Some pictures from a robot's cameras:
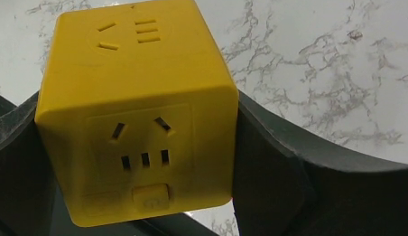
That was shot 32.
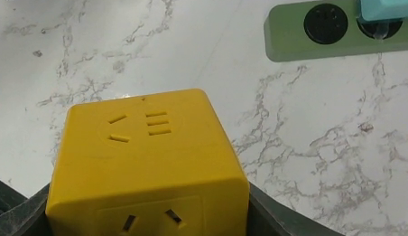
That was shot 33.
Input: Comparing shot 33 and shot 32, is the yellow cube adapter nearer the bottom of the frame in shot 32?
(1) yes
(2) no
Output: 2
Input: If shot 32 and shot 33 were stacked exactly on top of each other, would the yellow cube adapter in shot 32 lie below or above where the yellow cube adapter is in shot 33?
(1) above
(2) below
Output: 1
